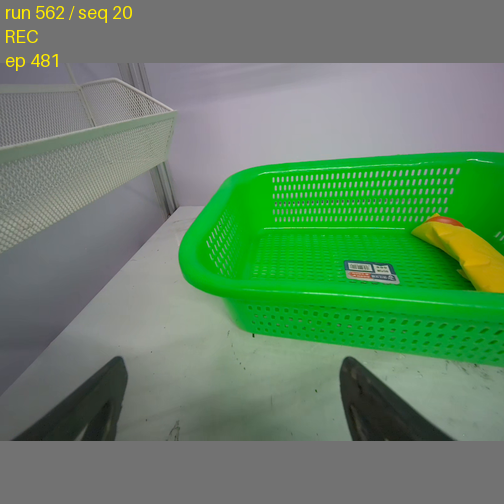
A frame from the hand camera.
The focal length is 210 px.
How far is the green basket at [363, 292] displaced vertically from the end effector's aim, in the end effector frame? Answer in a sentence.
Viewed through the wrist-mounted camera, the green basket at [363, 292] is displaced vertically from the gripper's boresight by 1.1 cm up.
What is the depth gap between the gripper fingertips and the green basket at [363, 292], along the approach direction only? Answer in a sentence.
The axial distance from the jaws to the green basket at [363, 292] is 3.8 cm.
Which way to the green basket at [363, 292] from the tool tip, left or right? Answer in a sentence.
The lateral correction needed for the green basket at [363, 292] is to the right.
